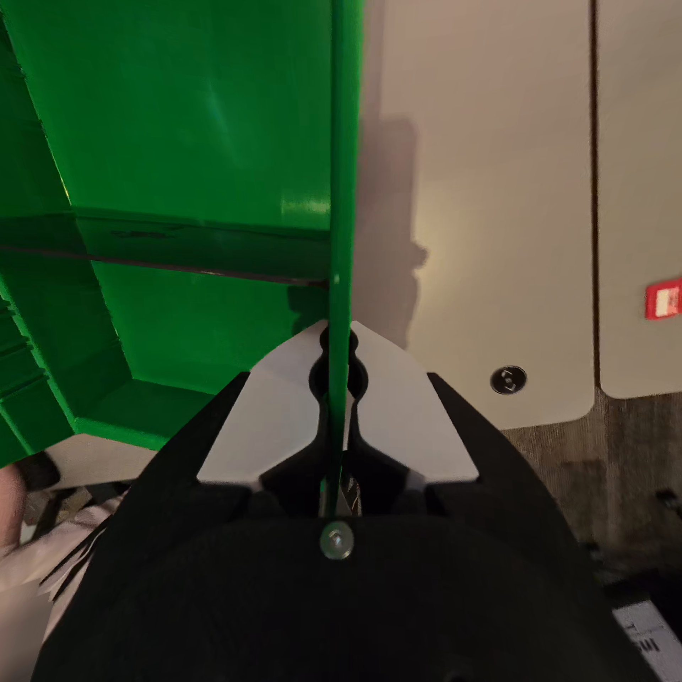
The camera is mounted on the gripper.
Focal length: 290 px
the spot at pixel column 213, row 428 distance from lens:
3 in.
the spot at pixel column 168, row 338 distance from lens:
8 in.
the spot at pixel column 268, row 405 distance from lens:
3 in.
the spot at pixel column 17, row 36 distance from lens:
5 in.
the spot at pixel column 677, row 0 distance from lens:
8 in.
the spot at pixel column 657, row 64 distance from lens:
8 in.
